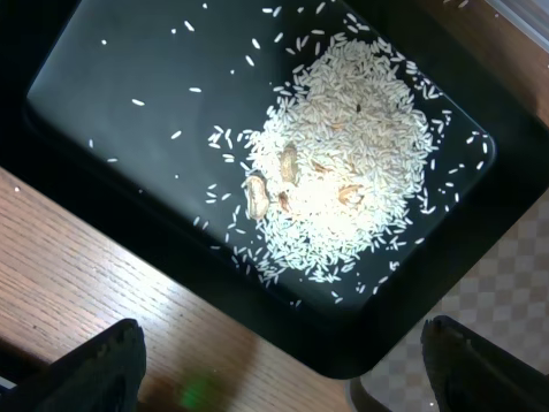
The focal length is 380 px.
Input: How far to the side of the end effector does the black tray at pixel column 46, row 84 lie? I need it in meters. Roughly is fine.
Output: left 0.13
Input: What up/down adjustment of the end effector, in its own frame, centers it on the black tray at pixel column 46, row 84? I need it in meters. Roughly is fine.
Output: up 0.04
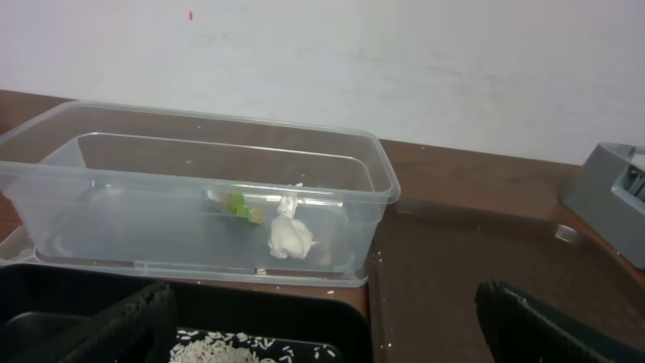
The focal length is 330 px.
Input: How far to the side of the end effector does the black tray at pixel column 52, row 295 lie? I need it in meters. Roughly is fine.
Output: left 0.20
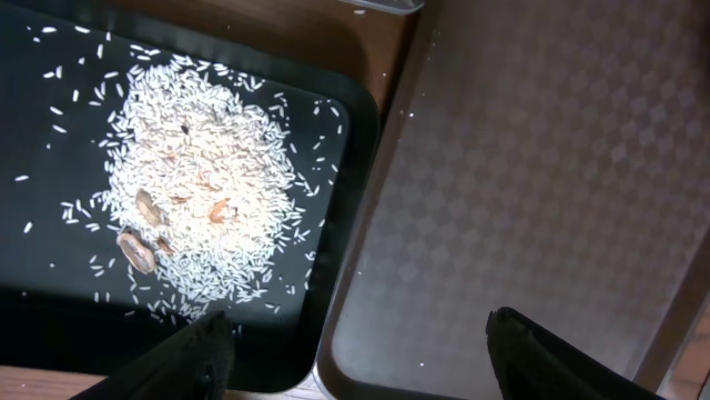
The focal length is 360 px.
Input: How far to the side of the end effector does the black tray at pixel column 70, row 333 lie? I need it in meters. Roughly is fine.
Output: left 0.17
